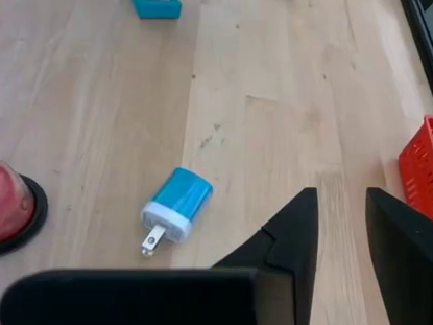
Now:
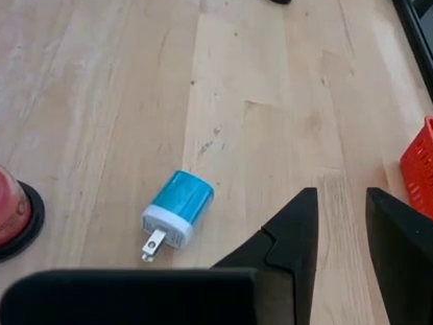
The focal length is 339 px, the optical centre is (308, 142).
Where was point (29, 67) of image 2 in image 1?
[31, 60]
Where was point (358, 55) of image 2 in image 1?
[360, 49]
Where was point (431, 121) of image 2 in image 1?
[430, 120]
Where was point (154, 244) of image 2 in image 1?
[154, 239]
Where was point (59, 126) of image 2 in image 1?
[62, 121]
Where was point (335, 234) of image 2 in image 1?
[331, 230]
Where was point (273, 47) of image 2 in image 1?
[275, 40]
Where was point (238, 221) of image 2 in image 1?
[236, 216]
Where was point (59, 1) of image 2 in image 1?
out of view
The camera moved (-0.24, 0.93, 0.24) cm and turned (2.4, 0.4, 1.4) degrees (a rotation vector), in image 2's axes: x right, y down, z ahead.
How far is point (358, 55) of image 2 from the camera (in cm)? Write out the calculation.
In image 1: (360, 49)
Lens distortion: small
Corrected for the turn = (360, 49) rotated by (-2.4, -0.4, -1.4) degrees = (355, 63)
Parallax in y = 63 - 55 = 8 px, too small to triangulate
Estimated depth ≈ 42.2 cm
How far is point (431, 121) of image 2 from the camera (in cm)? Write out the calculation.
In image 1: (430, 120)
Lens distortion: small
Corrected for the turn = (430, 120) rotated by (-2.4, -0.4, -1.4) degrees = (427, 131)
Parallax in y = 131 - 121 = 10 px
Pixels from centre = 131 - 142 = -11 px
Depth = (focal length × move down - pixels from centre × move ahead) / parallax = (339 × 0.93 - (-11) × 0.24) / 10 = (315.27 - (-2.64)) / 10 = 317.91 / 10 = 31.8 cm
